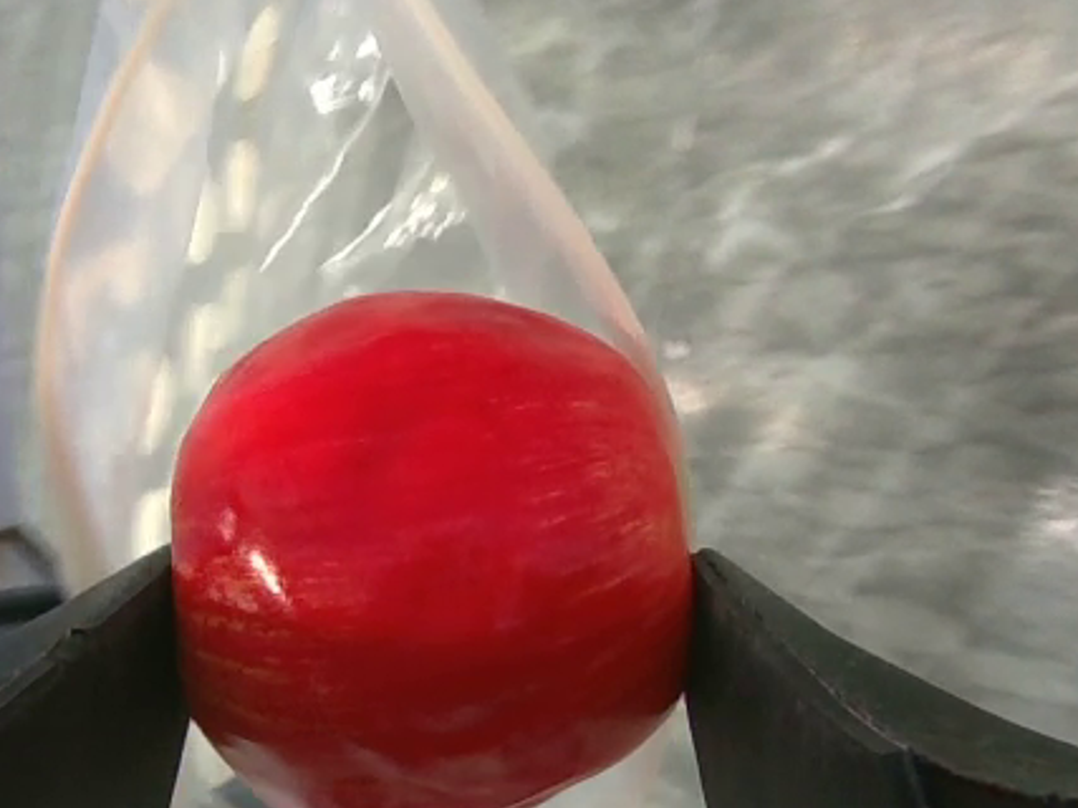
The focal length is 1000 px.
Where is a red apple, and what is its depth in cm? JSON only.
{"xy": [435, 556], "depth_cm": 11.3}
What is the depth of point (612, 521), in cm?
12.1
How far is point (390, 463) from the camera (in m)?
0.117
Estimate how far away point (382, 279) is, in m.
0.355
